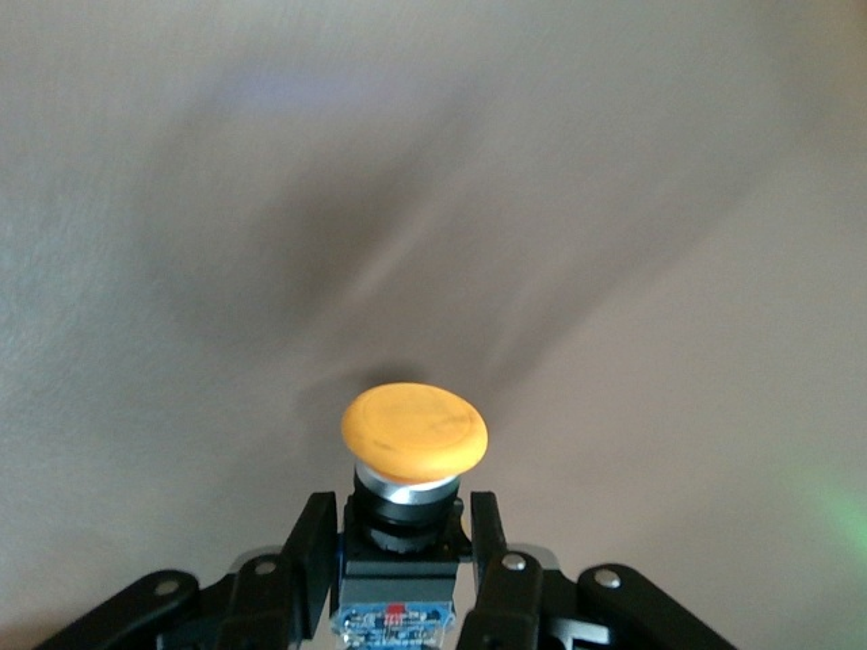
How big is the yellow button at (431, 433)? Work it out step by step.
Real size: about 3.7 cm
Edges: (343, 433), (487, 433)
Size in pixels = 487 - 343 = 144 px
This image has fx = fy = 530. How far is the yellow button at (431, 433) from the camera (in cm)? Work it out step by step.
Distance from the camera = focal length * real size / size in pixels = 530 * 3.7 / 144 = 13.6 cm
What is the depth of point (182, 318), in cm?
15.6
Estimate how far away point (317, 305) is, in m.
0.165
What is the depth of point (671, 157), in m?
0.170
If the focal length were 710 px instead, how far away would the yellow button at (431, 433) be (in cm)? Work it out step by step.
Distance from the camera = focal length * real size / size in pixels = 710 * 3.7 / 144 = 18.2 cm
